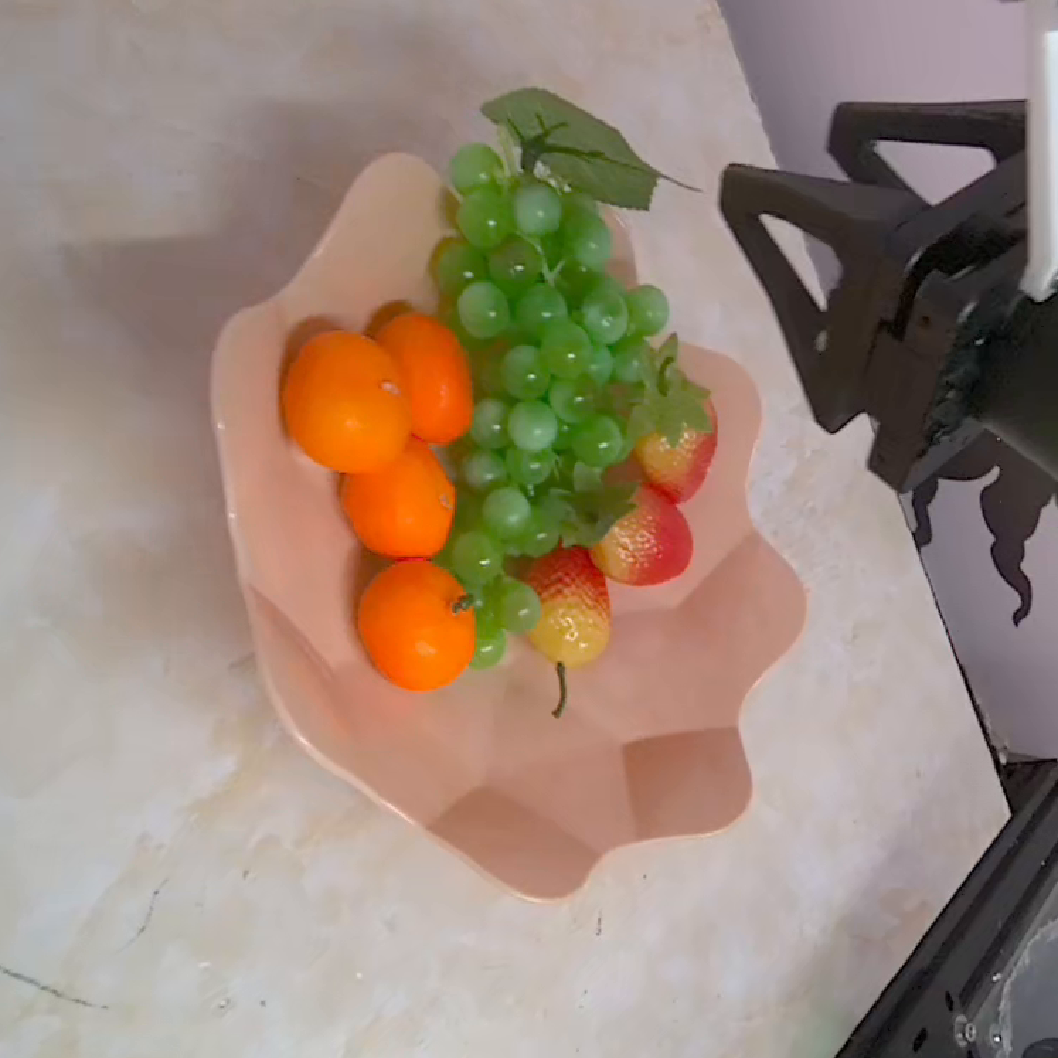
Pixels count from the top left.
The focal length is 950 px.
If the small round orange tangerine located at (x=418, y=342) were moved slightly leftward in the frame, would it get farther from the strawberry located at (x=645, y=554) in the image?
(a) yes (b) no
a

Explaining to a person looking back at the camera: is the small round orange tangerine located at (x=418, y=342) on their right or left relative to the strawberry located at (x=645, y=554)?
(a) left (b) right
b

